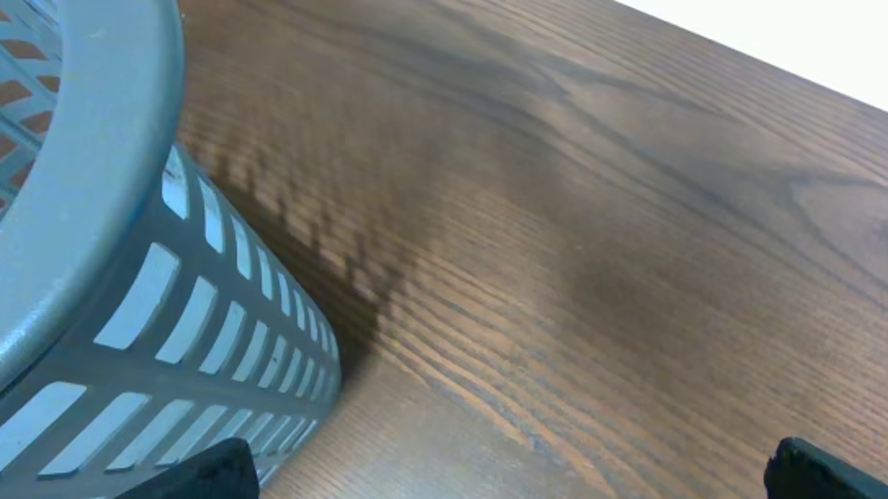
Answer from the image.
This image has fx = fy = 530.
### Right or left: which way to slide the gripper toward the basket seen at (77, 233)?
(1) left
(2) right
1

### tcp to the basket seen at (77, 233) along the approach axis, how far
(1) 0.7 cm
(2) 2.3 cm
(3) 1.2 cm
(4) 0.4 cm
2

